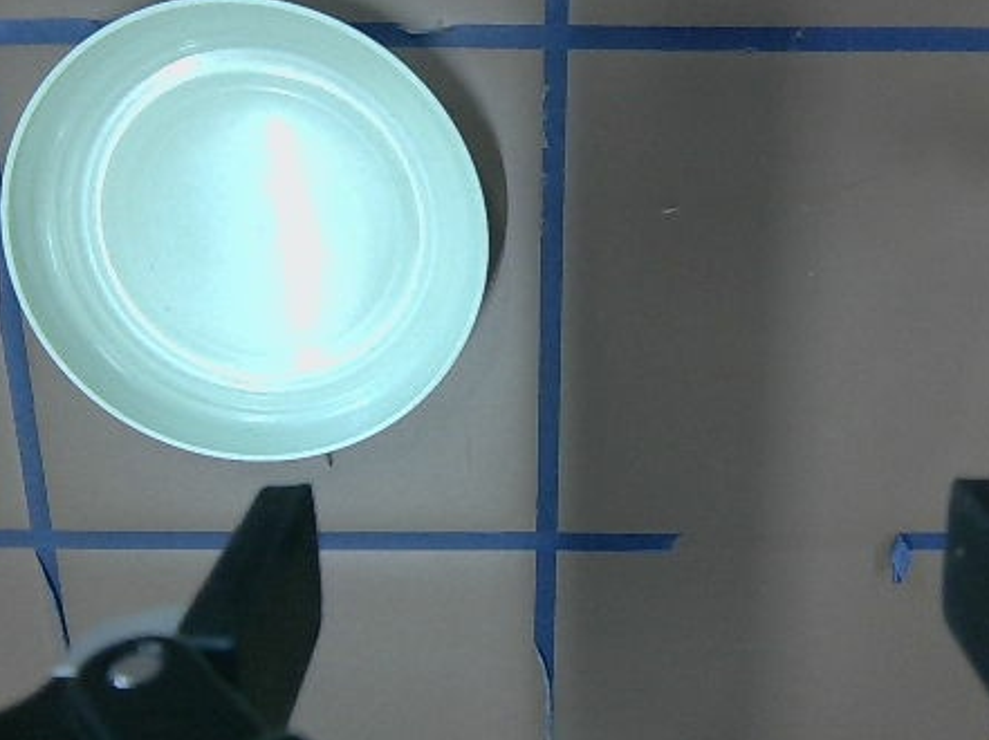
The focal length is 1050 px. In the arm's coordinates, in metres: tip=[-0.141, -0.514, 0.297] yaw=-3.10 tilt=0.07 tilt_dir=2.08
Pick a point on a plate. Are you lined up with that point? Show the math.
Plate: at (245, 211)
Going straight down, the gripper lands at: (575, 160)
Gap right in the picture ≈ -0.141 m
Gap up in the picture ≈ -0.018 m
Picture right, in the arm's axes = (cos(yaw), sin(yaw)) = (cos(-3.10), sin(-3.10)) = (-0.999, -0.042)
Picture up, in the arm's axes = (-sin(yaw), cos(yaw)) = (0.042, -0.999)
Move = gap right × picture right + gap up × picture up = -0.141 × (-0.999, -0.042) + (-0.018) × (0.042, -0.999) = (0.140, 0.024) m
Goal = tip + move = (-0.141, -0.514) + (0.140, 0.024) = (-0.001, -0.490) m
Length of the move = √(0.140² + 0.024²) = 0.142 m
Lined up (within 0.02 m)? 0.142 ≥ 0.02, so no
